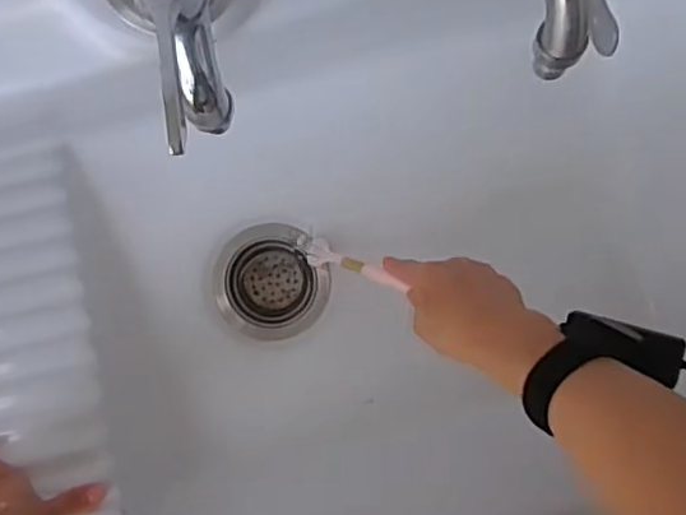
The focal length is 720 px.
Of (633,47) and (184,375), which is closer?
(633,47)

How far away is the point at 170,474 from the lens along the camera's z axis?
2.027 ft

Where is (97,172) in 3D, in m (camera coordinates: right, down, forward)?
(-0.215, -0.073, 0.610)

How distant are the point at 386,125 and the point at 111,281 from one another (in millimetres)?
279

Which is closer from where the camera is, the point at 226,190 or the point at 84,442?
the point at 84,442

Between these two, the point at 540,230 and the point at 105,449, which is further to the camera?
the point at 540,230

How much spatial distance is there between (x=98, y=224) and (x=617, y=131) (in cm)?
43.3

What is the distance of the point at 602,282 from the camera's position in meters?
0.618

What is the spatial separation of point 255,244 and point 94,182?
0.514 ft

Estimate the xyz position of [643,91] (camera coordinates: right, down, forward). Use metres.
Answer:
(0.222, -0.124, 0.564)

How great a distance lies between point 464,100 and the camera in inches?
24.53

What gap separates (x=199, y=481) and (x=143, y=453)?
0.198ft

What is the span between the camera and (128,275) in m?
0.628

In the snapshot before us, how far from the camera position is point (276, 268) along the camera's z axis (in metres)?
0.742

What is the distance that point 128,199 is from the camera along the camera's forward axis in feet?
2.052

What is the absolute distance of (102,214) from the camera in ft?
2.028

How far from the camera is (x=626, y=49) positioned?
55.8cm

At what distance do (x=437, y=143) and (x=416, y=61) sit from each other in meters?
0.073

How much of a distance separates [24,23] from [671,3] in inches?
17.77

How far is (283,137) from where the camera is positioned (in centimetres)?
65.5

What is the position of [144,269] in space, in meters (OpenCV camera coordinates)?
(-0.181, 0.011, 0.638)
